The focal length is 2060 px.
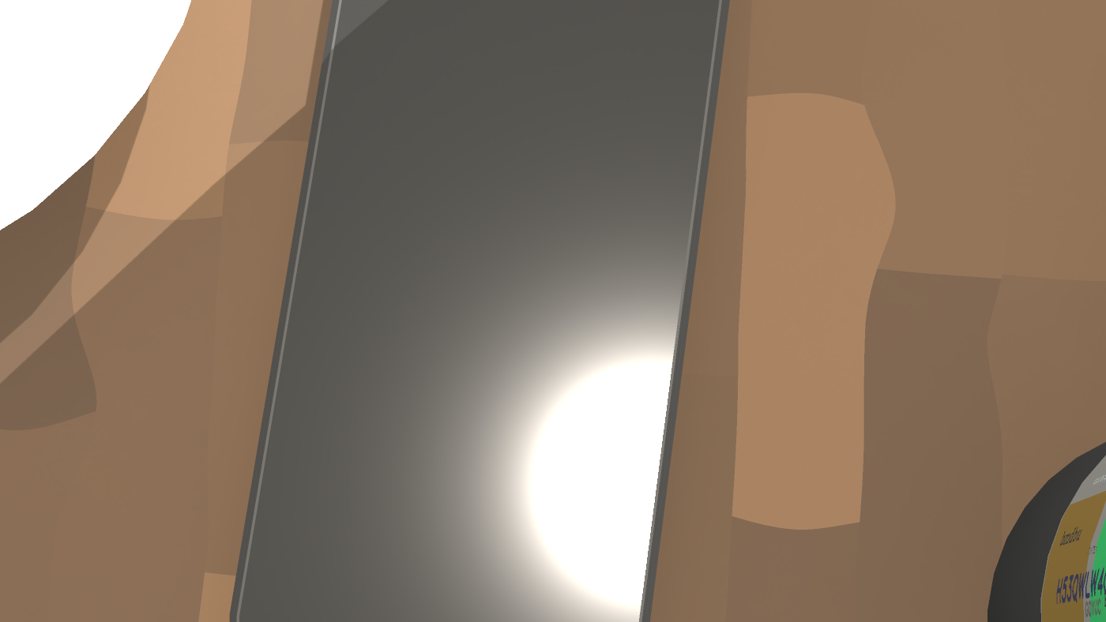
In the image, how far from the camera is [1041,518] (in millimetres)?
345

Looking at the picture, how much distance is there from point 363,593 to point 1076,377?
0.439 feet

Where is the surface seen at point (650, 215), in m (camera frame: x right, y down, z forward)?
(0.018, -0.017, 0.369)

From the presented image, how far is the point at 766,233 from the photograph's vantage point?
37.7 cm

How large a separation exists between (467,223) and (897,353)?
8.1 centimetres

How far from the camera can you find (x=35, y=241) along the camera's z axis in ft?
1.234

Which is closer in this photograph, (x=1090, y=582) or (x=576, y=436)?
(x=1090, y=582)

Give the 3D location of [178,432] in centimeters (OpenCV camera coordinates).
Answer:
(-6.7, 2.2, 36.9)

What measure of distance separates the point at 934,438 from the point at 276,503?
11.8 centimetres

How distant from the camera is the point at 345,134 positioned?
0.372 m

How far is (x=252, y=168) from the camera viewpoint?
379mm

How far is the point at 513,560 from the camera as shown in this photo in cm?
35.7

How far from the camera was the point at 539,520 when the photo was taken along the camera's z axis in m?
0.359

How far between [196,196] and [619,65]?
0.081 metres

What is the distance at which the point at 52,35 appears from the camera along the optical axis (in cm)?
37.4

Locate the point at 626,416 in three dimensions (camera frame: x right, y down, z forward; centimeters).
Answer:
(1.3, 1.9, 36.2)

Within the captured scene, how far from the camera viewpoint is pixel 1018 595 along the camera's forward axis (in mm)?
342

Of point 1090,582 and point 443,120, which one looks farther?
point 443,120

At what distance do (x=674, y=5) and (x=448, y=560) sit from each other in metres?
0.109

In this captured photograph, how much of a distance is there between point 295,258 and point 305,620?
2.53 inches
